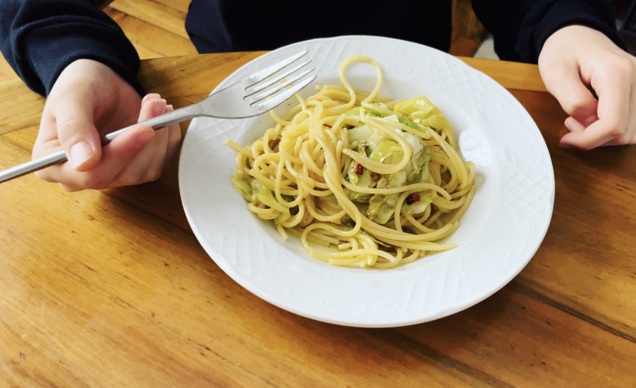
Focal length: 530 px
Before I do anything, I need to know how wide the spaghetti located at (359, 176) is.
A) 6.4 cm B) 28.3 cm C) 17.3 cm D) 10.6 cm
C
To pick up the fork tines located at (278, 82), how wide is it across?
A) 4.5 cm B) 2.7 cm C) 1.6 cm D) 7.5 cm
B
how far is the fork tines located at (278, 82) from the spaghetti located at (359, 176) in real life
A) 2.6 cm B) 10.1 cm C) 19.8 cm D) 5.2 cm
B
Guess the length of the fork tines located at (278, 82).
A) 3.7 cm B) 5.5 cm C) 8.2 cm
B
